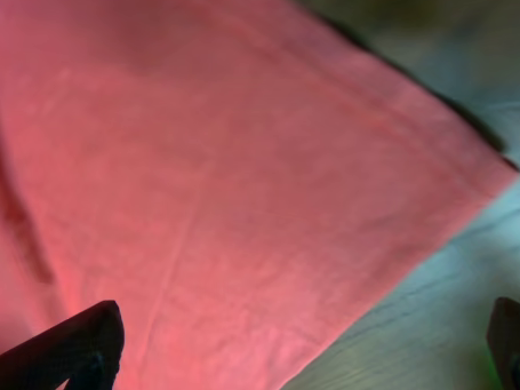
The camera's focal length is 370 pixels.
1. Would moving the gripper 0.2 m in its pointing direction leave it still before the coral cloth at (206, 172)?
no
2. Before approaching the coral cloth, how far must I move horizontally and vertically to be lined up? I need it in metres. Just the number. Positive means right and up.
[-0.043, 0.011]
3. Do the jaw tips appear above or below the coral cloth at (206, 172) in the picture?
below
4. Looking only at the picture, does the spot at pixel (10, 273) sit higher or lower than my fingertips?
higher
